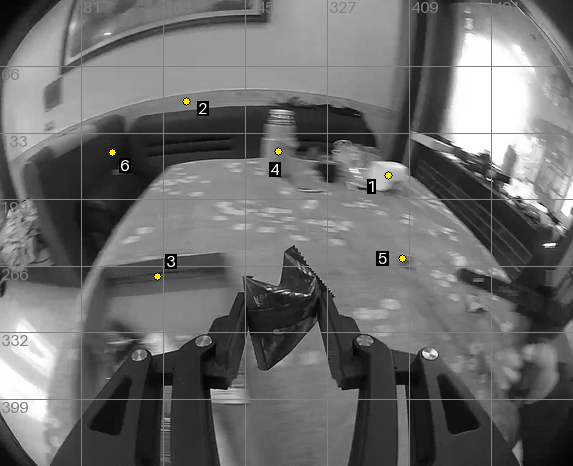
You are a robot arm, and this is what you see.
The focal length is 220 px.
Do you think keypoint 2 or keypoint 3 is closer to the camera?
Keypoint 3, by the look of it.
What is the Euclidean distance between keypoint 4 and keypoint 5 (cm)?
I get 39.6 cm.
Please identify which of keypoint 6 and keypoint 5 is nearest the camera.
Keypoint 5, I think.
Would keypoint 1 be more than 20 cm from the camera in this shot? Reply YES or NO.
YES
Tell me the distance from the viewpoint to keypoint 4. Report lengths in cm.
Keypoint 4 sits about 54.2 cm away.
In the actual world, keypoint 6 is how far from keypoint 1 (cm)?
The distance is about 166.0 cm.
